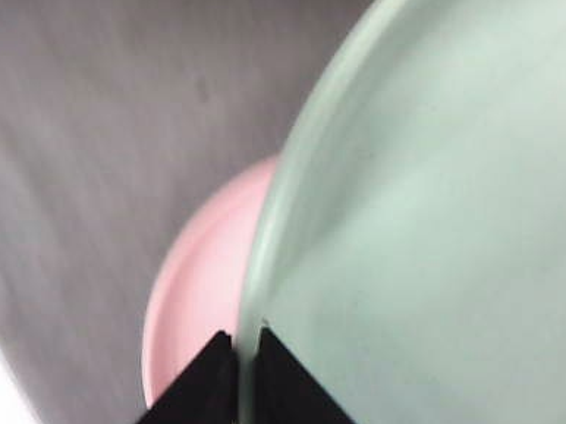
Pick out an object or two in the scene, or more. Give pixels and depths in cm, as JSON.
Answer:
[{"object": "green plate", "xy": [493, 213], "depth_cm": 14.7}]

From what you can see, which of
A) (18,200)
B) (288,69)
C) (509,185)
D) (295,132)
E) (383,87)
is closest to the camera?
(295,132)

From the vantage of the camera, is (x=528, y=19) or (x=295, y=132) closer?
(x=295, y=132)

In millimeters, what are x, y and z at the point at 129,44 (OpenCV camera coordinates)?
(-79, -86, 335)

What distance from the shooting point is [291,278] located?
12.7 cm

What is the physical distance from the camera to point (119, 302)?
13.10 inches

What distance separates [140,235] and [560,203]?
0.23 m

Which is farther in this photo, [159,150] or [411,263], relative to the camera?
[159,150]

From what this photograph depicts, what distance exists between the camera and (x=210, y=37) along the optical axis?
0.34 metres

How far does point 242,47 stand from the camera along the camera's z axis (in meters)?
0.34

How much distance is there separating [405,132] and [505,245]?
4.0 cm

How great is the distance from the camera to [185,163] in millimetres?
338

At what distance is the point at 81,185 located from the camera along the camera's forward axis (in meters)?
0.33

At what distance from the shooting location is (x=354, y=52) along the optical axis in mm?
101

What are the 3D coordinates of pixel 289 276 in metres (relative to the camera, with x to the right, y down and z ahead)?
(0.001, 0.012, 0.126)

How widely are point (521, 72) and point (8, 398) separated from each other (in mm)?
288

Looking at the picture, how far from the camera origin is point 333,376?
14.0 cm

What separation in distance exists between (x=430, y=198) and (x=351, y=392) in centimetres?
4.5
